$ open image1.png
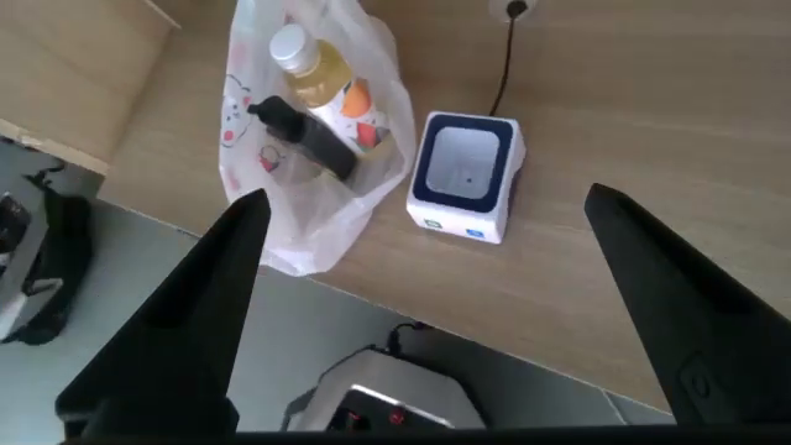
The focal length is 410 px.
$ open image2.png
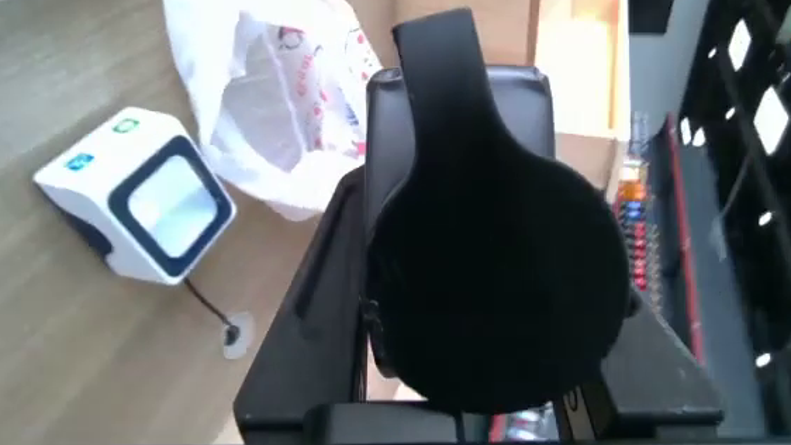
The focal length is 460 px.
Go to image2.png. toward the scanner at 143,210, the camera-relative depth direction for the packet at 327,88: closer
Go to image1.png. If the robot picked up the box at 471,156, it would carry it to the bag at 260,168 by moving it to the left in the frame.
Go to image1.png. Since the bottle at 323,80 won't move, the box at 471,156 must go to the left in the image to meet it.
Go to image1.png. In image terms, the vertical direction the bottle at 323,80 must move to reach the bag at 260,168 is down.
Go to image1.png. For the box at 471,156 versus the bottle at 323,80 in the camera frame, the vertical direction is down.
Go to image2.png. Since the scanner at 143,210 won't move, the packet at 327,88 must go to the left in the image to meet it.
